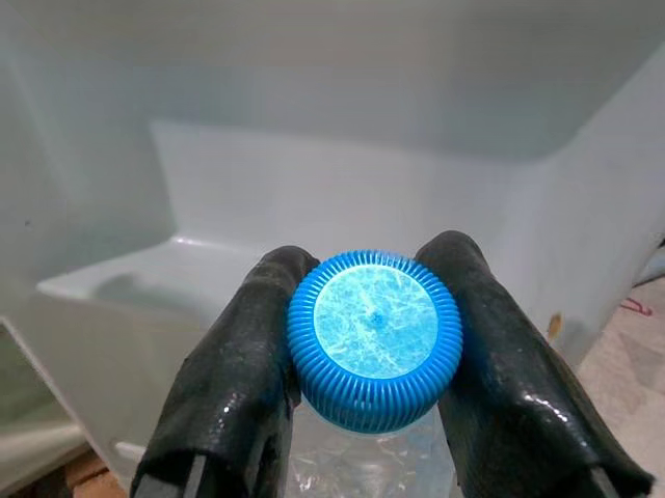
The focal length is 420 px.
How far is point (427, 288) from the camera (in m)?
0.072
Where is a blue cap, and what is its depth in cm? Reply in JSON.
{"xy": [375, 332], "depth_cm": 6.8}
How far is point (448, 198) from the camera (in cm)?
25.3
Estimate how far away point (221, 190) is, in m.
0.295
